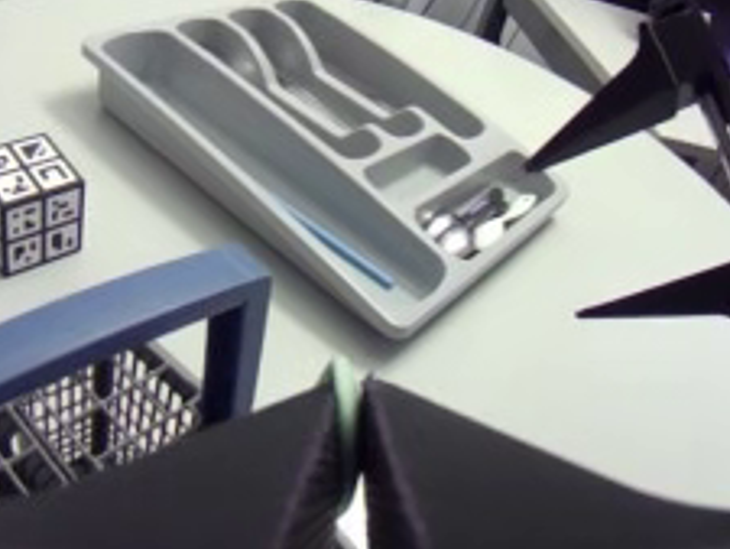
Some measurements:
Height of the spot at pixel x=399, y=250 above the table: 1.9 cm
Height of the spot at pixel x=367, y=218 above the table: 2.4 cm
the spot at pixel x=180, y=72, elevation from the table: 3.1 cm
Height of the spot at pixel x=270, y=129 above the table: 3.7 cm
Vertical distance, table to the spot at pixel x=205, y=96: 2.6 cm
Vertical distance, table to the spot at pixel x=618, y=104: 24.1 cm
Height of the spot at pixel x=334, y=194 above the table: 2.5 cm
